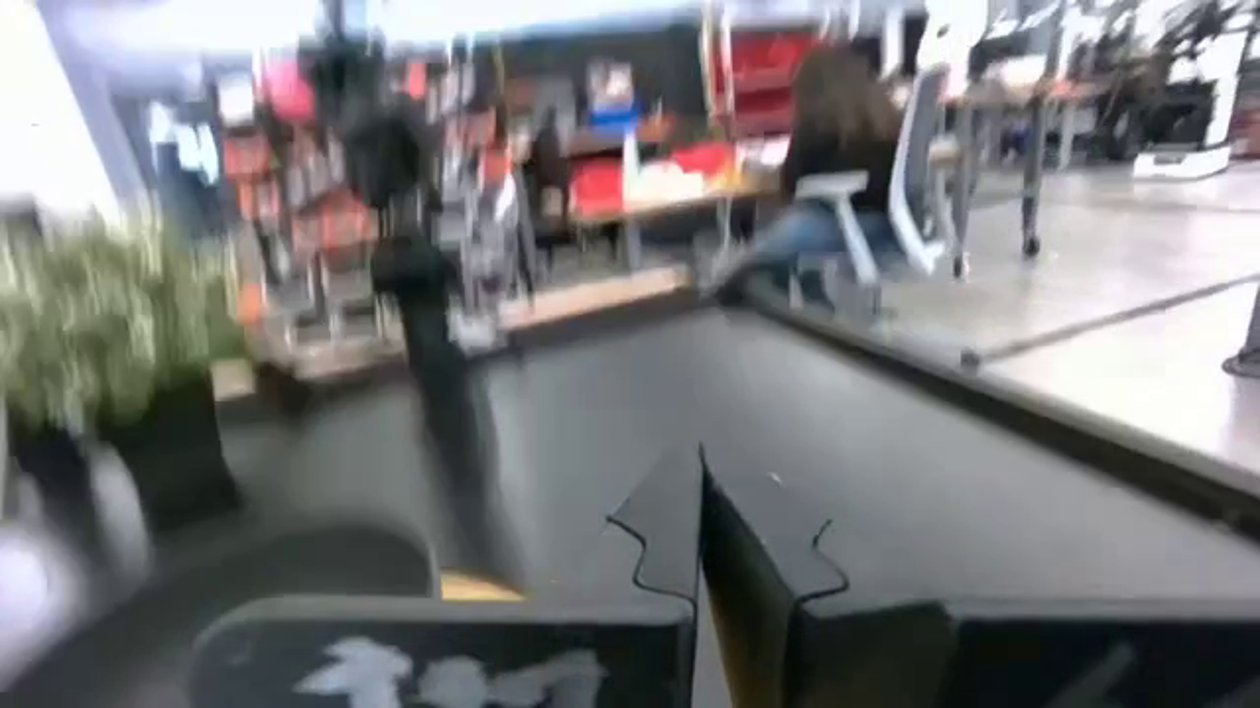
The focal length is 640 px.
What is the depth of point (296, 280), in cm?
200.9
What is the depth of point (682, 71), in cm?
372.4
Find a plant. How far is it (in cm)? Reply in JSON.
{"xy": [121, 327], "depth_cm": 41.9}
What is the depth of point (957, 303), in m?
2.83
